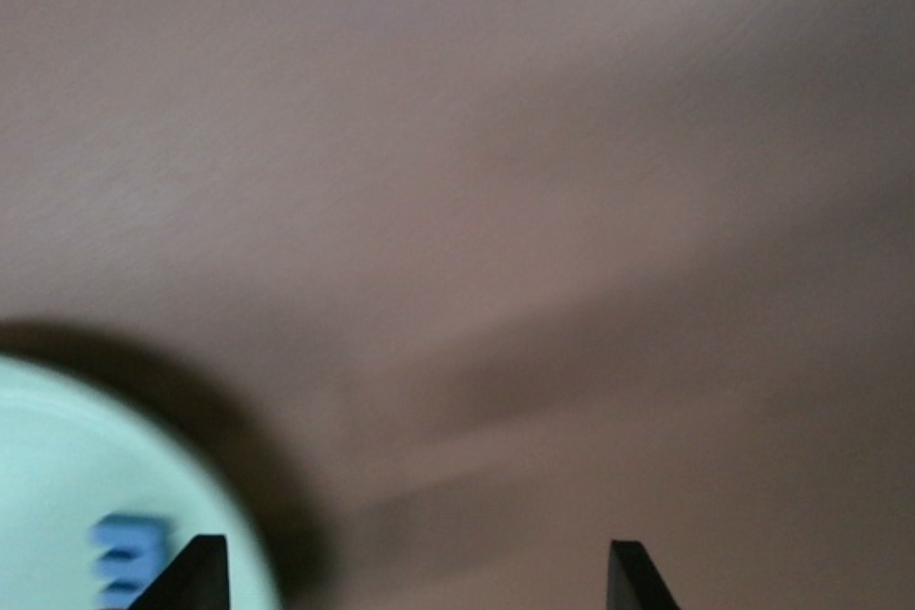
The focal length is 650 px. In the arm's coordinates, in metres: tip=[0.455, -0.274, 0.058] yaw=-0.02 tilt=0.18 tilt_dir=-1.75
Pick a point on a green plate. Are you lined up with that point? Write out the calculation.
Green plate: at (35, 454)
Where the gripper would land: (435, 455)
Offset right in the image ≈ -0.143 m
Offset up in the image ≈ 0.004 m
Image right, in the arm's axes = (cos(yaw), sin(yaw)) = (cos(-0.02), sin(-0.02)) = (1.000, -0.020)
Image up, in the arm's axes = (-sin(yaw), cos(yaw)) = (0.020, 1.000)
Move = offset right · image right + offset up · image up = -0.143 · (1.000, -0.020) + 0.004 · (0.020, 1.000) = (-0.143, 0.007) m
New position = tip + move = (0.455, -0.274) + (-0.143, 0.007) = (0.312, -0.267) m
Distance to move = √((-0.143)² + 0.007²) = 0.143 m
Lined up (within 0.02 m)? 0.143 ≥ 0.02, so no
